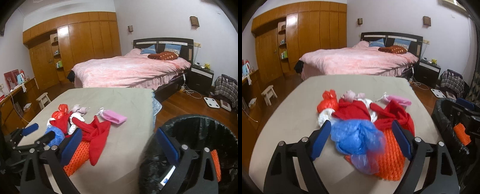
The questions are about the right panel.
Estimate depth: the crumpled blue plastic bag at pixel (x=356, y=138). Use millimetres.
134 millimetres
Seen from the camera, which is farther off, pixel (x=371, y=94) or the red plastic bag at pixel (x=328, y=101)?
pixel (x=371, y=94)
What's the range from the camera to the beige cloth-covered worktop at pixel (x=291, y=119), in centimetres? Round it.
22 centimetres
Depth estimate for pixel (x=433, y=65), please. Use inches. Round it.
50 inches
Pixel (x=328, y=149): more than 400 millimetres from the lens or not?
nope
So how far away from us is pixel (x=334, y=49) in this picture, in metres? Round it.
1.72 metres
